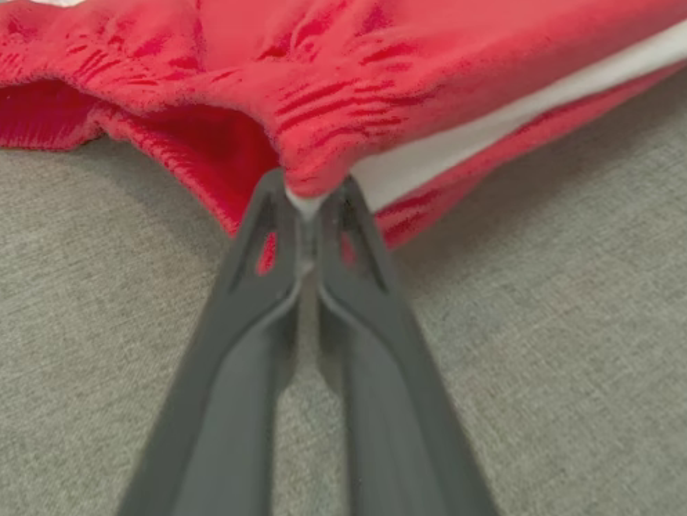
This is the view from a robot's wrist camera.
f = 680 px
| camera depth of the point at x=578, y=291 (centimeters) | 18.3 |
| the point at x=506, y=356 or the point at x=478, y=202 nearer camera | point at x=506, y=356 |
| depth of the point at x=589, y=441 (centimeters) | 15.9 |
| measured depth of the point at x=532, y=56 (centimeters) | 16.5 |
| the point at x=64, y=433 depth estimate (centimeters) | 15.5 |
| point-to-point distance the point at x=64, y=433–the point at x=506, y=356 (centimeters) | 10.5 |
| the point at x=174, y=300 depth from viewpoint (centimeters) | 17.8 |
